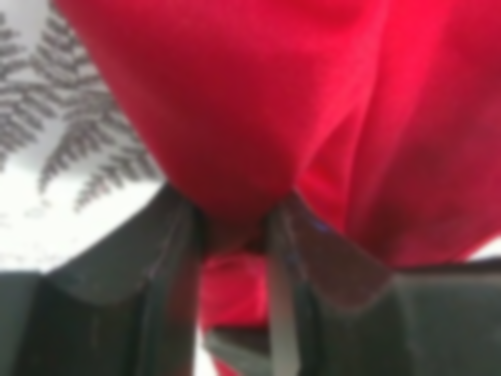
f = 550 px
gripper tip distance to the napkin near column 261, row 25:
61 millimetres.
